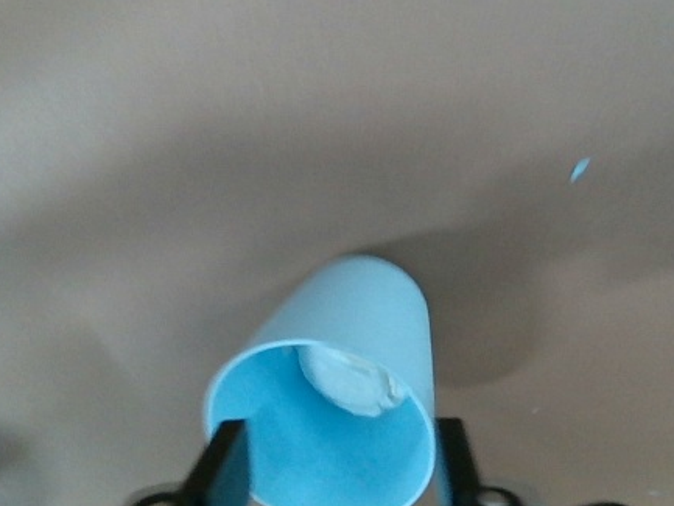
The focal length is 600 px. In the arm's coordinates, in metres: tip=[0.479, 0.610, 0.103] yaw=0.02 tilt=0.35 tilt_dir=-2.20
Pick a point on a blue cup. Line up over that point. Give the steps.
Blue cup: at (369, 447)
Spot straight below the gripper: (401, 287)
Offset right in the image ~ 0.000 m
Offset up in the image ~ -0.029 m
Image right, in the arm's axes = (cos(yaw), sin(yaw)) = (cos(0.02), sin(0.02)) = (1.000, 0.020)
Image up, in the arm's axes = (-sin(yaw), cos(yaw)) = (-0.020, 1.000)
Move = offset right * image right + offset up * image up = 0.000 * (1.000, 0.020) + (-0.029) * (-0.020, 1.000) = (0.001, -0.029) m
Target = tip + move = (0.479, 0.610) + (0.001, -0.029) = (0.480, 0.581) m
Distance to move = sqrt(0.001**2 + (-0.029)**2) = 0.029 m
Already lined up (within 0.02 m)? 0.029 >= 0.02, so no
